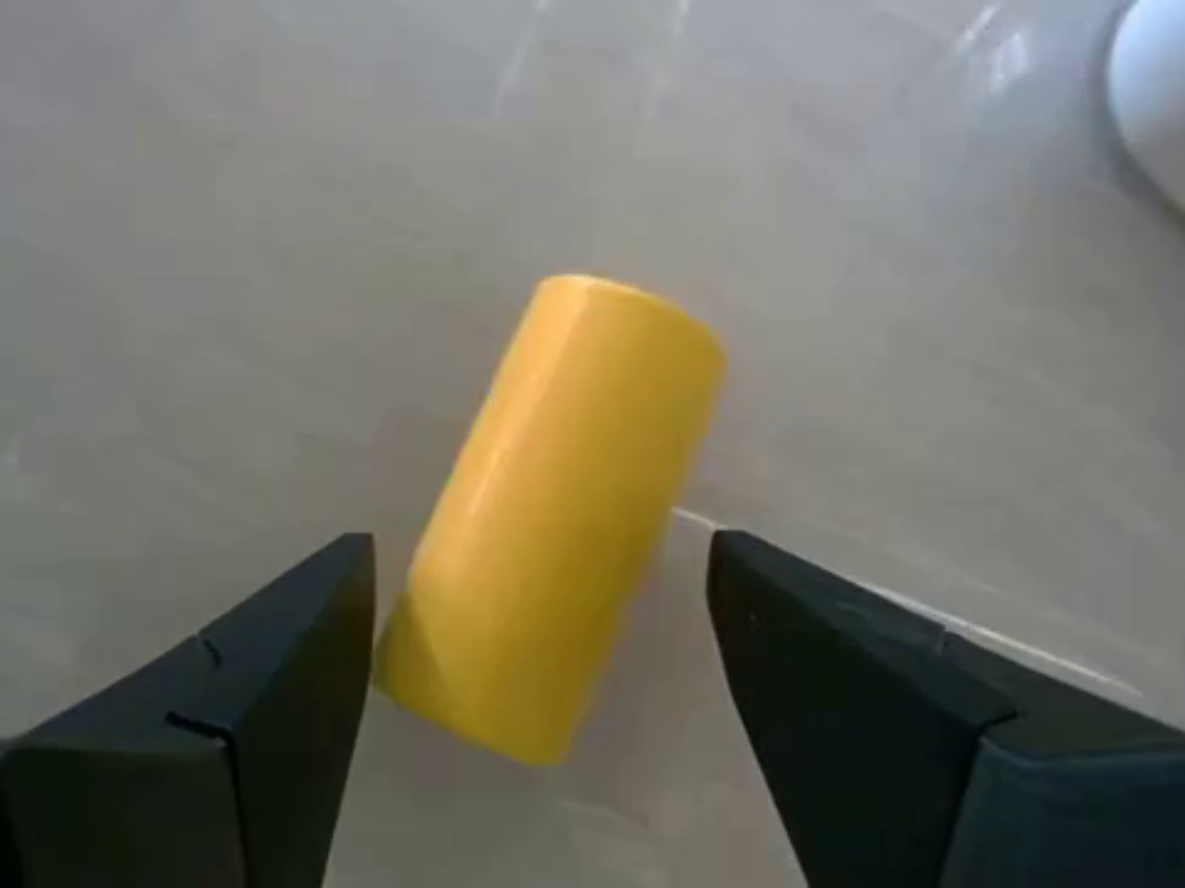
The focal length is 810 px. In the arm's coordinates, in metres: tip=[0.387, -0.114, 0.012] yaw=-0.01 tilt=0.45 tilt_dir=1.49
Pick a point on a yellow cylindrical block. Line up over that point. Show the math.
Yellow cylindrical block: pixel (551, 504)
Where the gripper would land: (563, 573)
Offset right in the image ~ -0.003 m
Offset up in the image ~ 0.010 m
Image right, in the arm's axes = (cos(yaw), sin(yaw)) = (cos(-0.01), sin(-0.01)) = (1.000, -0.010)
Image up, in the arm's axes = (-sin(yaw), cos(yaw)) = (0.010, 1.000)
Move = offset right * image right + offset up * image up = -0.003 * (1.000, -0.010) + 0.010 * (0.010, 1.000) = (-0.003, 0.010) m
Goal = tip + move = (0.387, -0.114) + (-0.003, 0.010) = (0.384, -0.104) m
Length of the move = sqrt((-0.003)**2 + 0.010**2) = 0.010 m
Lined up before the move (within 0.02 m)? 0.010 < 0.02, so yes
